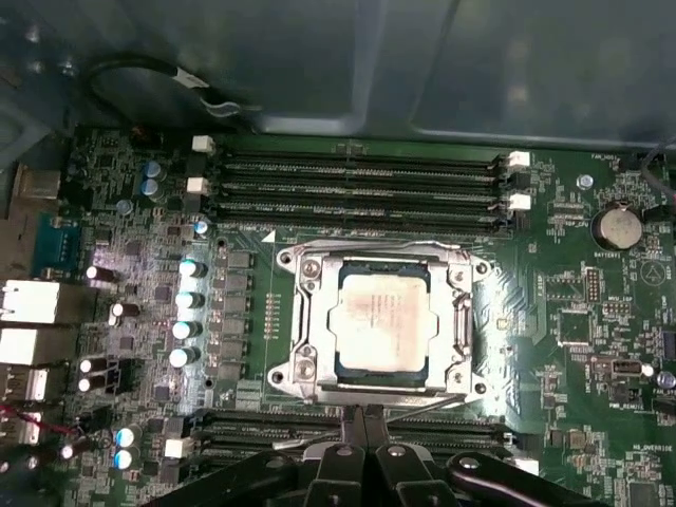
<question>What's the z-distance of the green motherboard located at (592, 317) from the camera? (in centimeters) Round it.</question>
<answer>20 centimeters</answer>
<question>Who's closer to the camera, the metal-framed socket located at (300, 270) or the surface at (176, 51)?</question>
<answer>the surface at (176, 51)</answer>
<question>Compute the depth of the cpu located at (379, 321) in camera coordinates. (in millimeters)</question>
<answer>191 millimeters</answer>
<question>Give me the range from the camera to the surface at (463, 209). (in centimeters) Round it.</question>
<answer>20 centimeters</answer>
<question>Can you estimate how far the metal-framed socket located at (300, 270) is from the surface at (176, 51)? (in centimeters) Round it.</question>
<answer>10 centimeters</answer>
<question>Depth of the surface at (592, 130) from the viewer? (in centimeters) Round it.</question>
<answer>19 centimeters</answer>
